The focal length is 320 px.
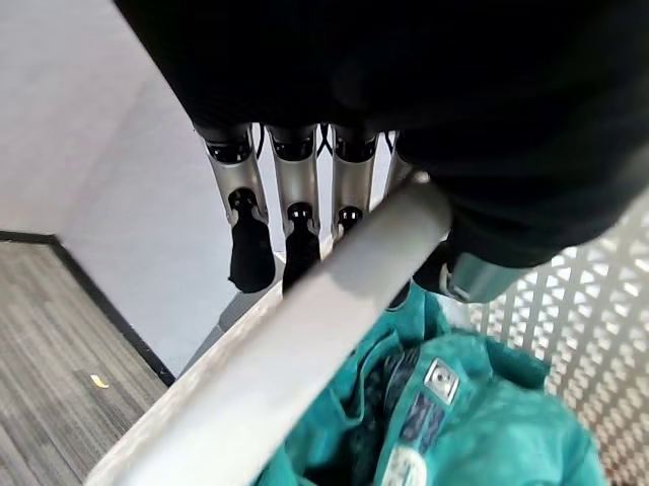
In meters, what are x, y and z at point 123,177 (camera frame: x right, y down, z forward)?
(-0.762, -0.303, 1.151)

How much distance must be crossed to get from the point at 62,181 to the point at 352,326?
1472mm

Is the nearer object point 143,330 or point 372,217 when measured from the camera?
point 372,217

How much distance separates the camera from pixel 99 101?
3.420 feet

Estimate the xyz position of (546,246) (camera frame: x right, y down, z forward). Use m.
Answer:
(0.048, -0.003, 0.071)

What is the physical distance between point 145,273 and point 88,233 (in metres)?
0.318

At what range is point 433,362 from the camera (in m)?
0.191

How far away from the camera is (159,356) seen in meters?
1.065

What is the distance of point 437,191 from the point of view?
3.36 inches

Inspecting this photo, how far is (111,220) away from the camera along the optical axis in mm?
1159

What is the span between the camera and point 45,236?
122.0 centimetres

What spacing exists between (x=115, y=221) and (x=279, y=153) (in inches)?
50.89

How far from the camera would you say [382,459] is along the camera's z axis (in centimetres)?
16.2

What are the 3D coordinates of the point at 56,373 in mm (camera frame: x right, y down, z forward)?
(-768, 313, 872)

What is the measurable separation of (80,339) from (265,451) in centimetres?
124.1

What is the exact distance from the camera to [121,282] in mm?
1130

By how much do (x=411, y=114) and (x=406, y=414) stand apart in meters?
0.152

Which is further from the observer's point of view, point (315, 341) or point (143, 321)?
point (143, 321)

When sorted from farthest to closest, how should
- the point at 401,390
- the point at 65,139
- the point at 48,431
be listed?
the point at 65,139 > the point at 48,431 > the point at 401,390

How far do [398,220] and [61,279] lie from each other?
1451mm

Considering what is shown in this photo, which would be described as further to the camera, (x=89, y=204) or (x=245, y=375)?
(x=89, y=204)

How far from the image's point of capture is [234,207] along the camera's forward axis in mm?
121

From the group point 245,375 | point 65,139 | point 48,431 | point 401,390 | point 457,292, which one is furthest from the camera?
point 65,139
